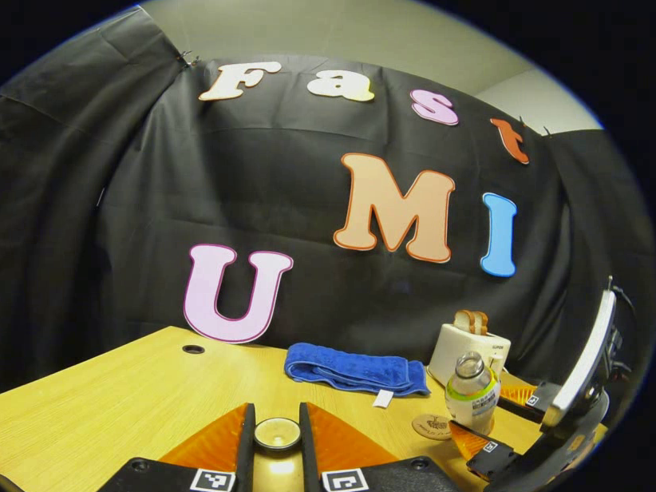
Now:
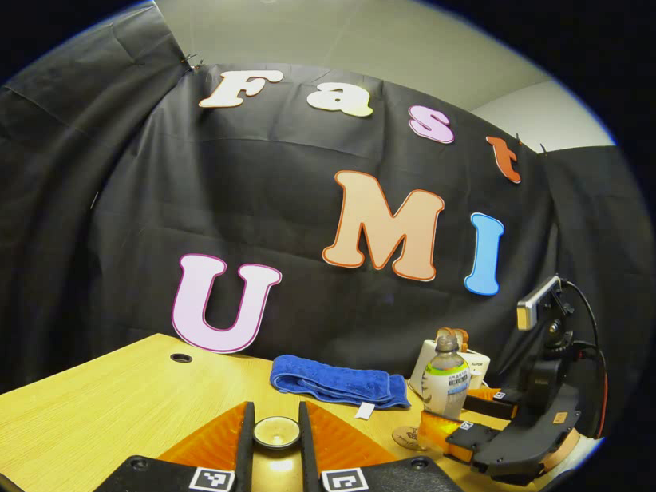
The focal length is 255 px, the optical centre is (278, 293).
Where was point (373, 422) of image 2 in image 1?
[391, 411]
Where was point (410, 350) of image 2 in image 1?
[429, 334]
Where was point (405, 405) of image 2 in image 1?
[425, 392]
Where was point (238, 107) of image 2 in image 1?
[238, 98]
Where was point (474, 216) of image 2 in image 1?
[486, 196]
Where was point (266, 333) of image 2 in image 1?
[280, 321]
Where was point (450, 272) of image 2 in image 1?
[465, 253]
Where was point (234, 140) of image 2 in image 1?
[237, 130]
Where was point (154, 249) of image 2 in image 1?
[163, 241]
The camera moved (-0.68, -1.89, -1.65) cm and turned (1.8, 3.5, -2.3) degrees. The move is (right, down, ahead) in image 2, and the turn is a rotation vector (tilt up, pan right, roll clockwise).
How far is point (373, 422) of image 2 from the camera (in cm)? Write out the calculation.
Same point in image 1: (391, 411)
Lens distortion: too large to triangulate
Estimated depth ≈ 41.1 cm
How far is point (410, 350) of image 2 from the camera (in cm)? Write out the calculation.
Same point in image 1: (429, 334)
Lens distortion: too large to triangulate
Estimated depth ≈ 66.3 cm
